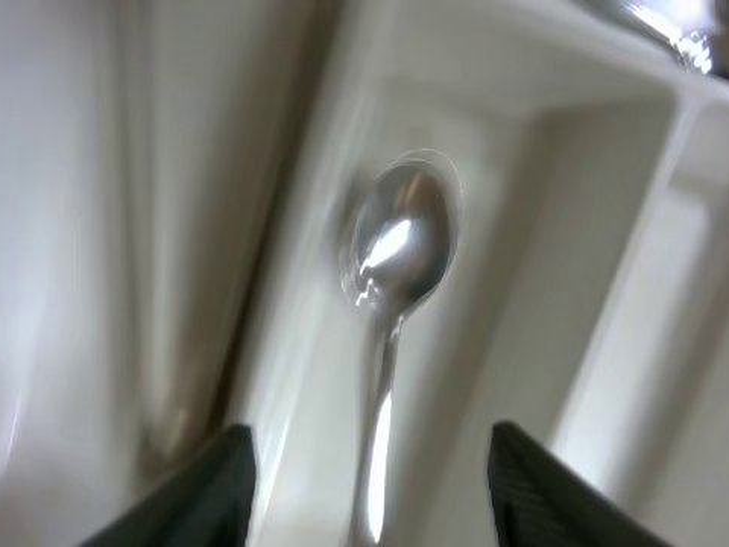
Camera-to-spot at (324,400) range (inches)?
8 inches
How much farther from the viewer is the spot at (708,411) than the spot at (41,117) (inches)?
2 inches
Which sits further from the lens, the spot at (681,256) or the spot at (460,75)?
the spot at (681,256)
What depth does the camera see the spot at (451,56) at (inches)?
7 inches
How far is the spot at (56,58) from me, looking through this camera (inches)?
6 inches
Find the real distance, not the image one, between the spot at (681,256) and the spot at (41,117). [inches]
10 inches
